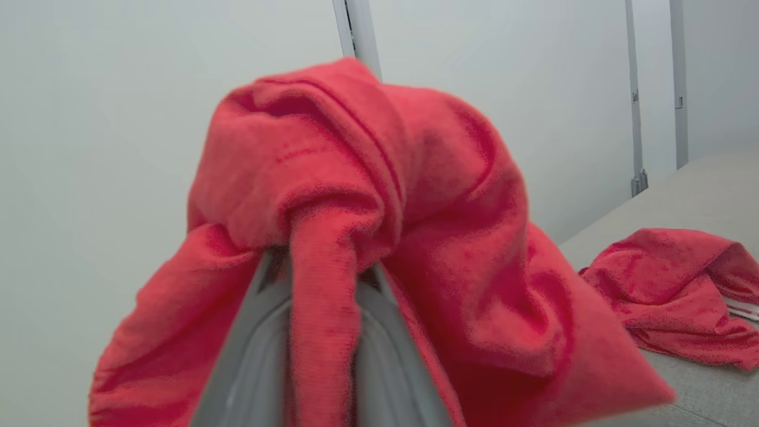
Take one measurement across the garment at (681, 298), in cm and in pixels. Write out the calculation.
Real size ≈ 13.3 cm
Edge pixels: (669, 353), (697, 230)
Size in the image = √((697 − 669)² + (353 − 230)²) = 126 px
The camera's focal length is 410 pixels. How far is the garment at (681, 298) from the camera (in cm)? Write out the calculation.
Distance = focal length × real size / size in the image = 410 × 13.3 / 126 = 43.3 cm
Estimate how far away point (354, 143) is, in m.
0.074
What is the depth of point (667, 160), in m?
1.211
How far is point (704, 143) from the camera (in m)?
1.088
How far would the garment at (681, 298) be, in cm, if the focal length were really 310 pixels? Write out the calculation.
Distance = focal length × real size / size in the image = 310 × 13.3 / 126 = 32.7 cm
